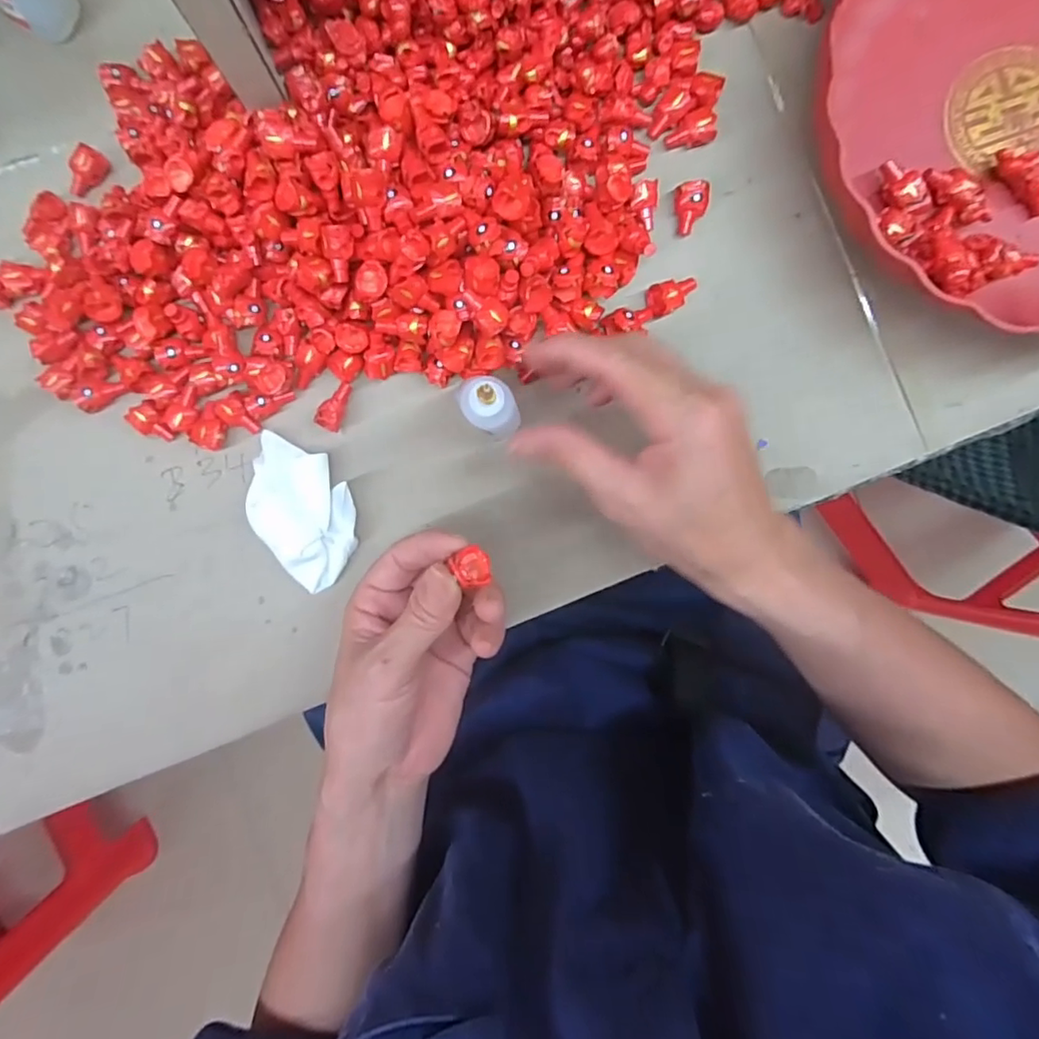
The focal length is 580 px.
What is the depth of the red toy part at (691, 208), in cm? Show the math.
Opposite edges: (687, 181), (687, 236)
True size ≈ 2.9 cm
Size in the image = 236 - 181 = 55 px
Distance = focal length × true size / size in the image = 580 × 2.9 / 55 = 30.6 cm
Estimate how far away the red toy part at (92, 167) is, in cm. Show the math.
Opposite edges: (84, 143), (84, 197)
True size ≈ 3.0 cm
Size in the image = 197 - 143 = 54 px
Distance = focal length × true size / size in the image = 580 × 3.0 / 54 = 32.2 cm
